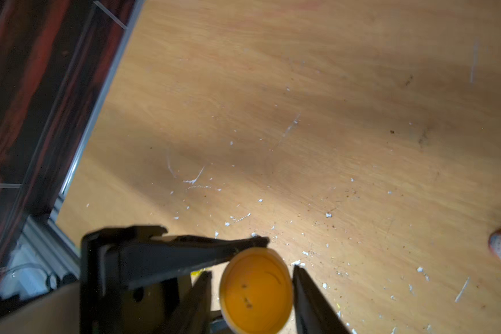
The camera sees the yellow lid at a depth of eight centimetres.
